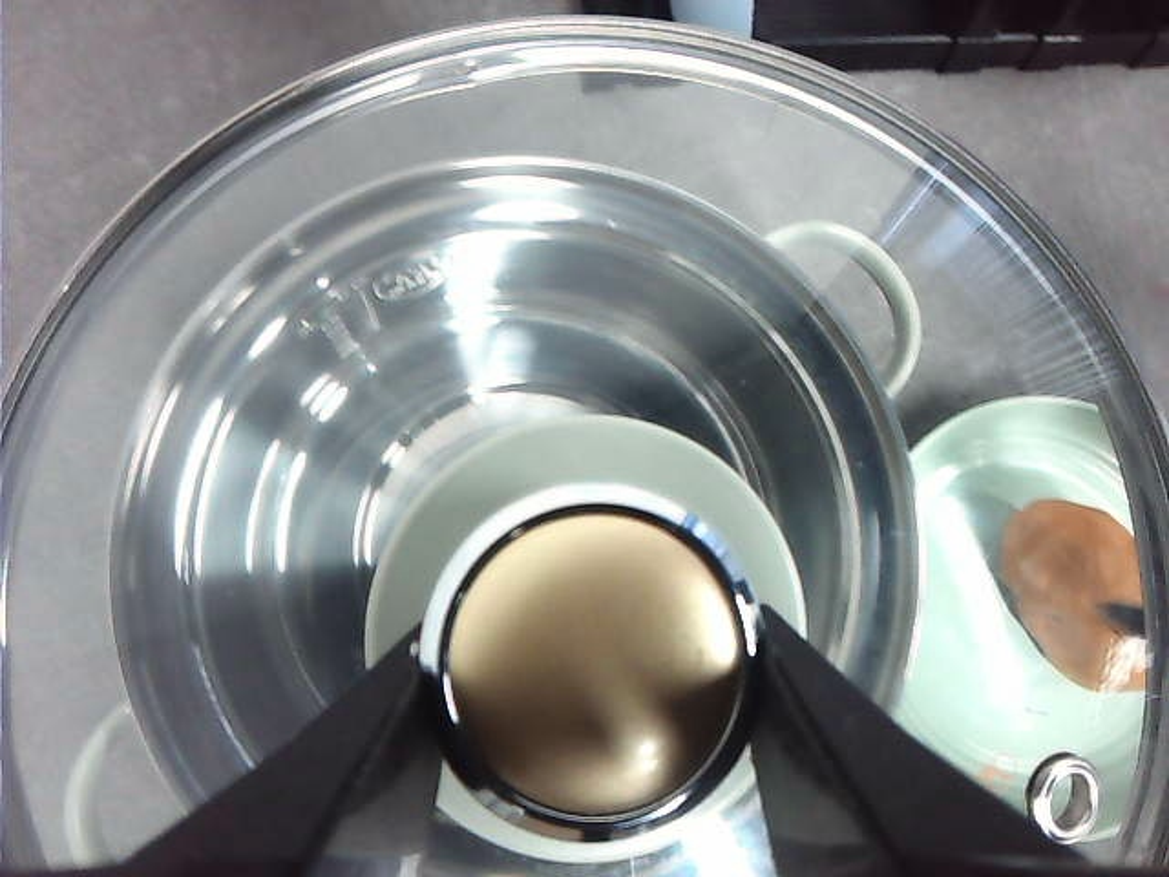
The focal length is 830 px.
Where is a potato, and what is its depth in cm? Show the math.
Pixel: (1076, 589)
Endpoints: (1066, 501), (1077, 682)
Apparent size = √((1077 − 1066)² + (682 − 501)²) = 181 px
Actual size ≈ 8.5 cm
Distance = focal length × actual size / apparent size = 830 × 8.5 / 181 = 39.0 cm
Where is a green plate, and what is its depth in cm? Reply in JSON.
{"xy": [979, 642], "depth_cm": 40.1}
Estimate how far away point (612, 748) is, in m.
0.107
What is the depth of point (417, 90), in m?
0.169
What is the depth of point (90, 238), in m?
0.379
